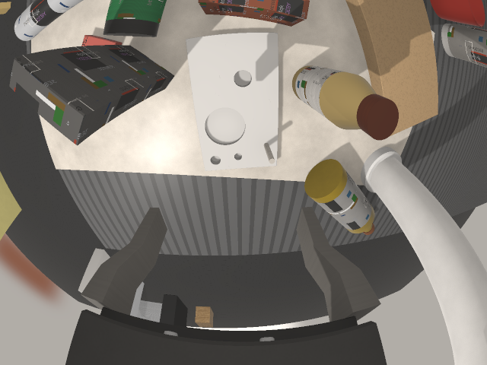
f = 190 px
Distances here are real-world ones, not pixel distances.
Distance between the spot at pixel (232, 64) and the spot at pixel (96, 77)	144 millimeters
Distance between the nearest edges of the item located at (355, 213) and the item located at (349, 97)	85 millimeters
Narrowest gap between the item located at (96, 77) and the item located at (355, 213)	237 millimeters
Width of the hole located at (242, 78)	20 millimeters
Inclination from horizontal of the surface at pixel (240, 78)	0 degrees
